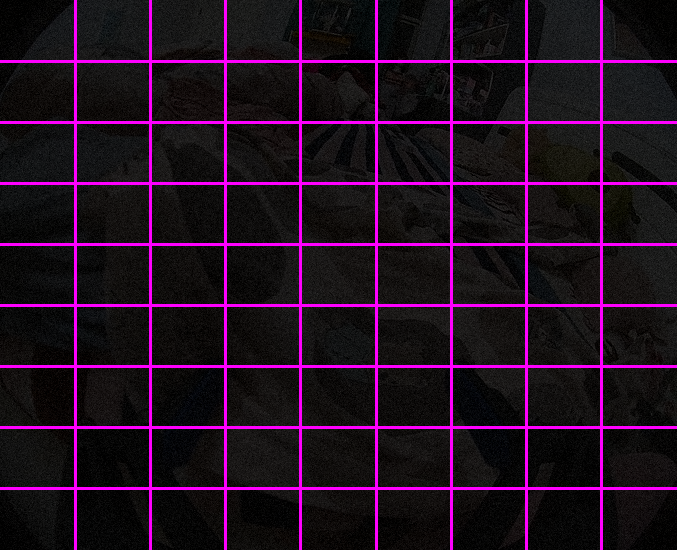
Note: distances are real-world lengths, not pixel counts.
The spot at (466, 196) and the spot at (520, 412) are 59.9 cm apart.
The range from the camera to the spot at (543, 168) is 59.6 cm.
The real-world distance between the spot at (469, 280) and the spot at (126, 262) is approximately 24.7 cm.
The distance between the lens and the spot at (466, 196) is 54.2 cm.
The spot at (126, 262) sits 7.5 cm from the camera.
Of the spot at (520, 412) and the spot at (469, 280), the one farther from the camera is the spot at (469, 280).
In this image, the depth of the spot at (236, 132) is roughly 18.4 cm.
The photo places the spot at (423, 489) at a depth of 9.6 cm.
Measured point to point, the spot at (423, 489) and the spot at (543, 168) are 96.0 cm apart.
